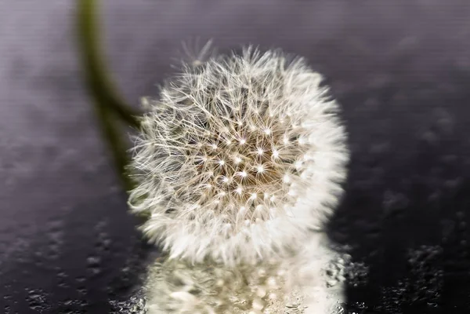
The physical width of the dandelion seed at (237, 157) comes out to 4 cm.
